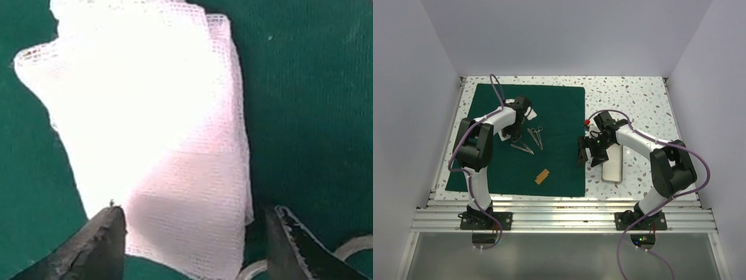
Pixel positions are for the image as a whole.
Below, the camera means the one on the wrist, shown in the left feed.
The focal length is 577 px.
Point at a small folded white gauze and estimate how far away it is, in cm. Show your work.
Pixel: (146, 146)
Opposite edges: (64, 147), (245, 129)
Apparent size = √((245 − 64)² + (147 − 129)²) = 182 px
True size ≈ 4.8 cm
Distance = focal length × true size ÷ apparent size = 577 × 4.8 ÷ 182 = 15.2 cm
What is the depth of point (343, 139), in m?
0.14
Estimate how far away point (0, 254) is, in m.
0.18
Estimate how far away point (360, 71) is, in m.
0.13
